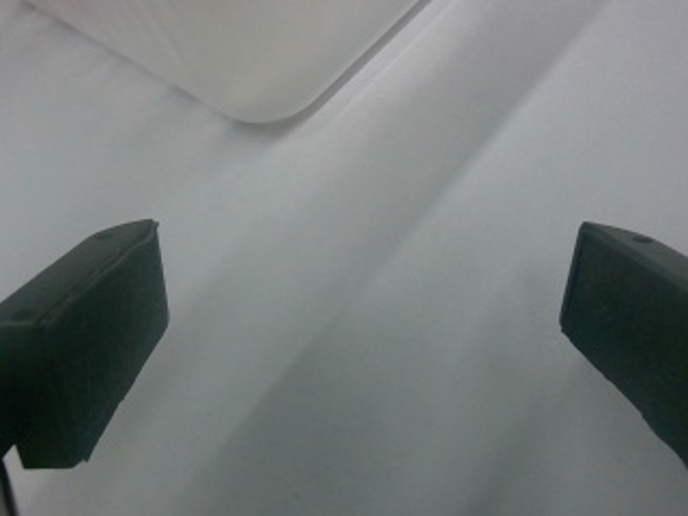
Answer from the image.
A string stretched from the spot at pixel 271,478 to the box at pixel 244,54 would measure 4.4 inches.
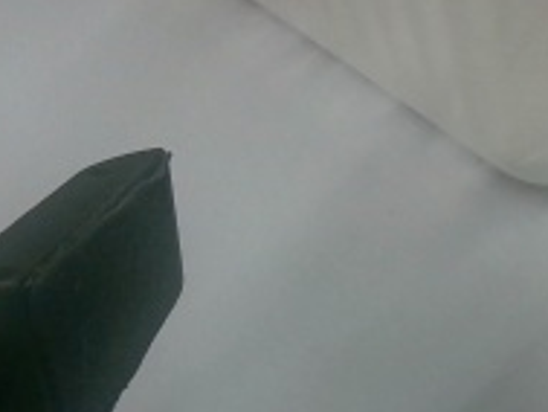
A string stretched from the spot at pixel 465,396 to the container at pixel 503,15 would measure 3.3 inches.
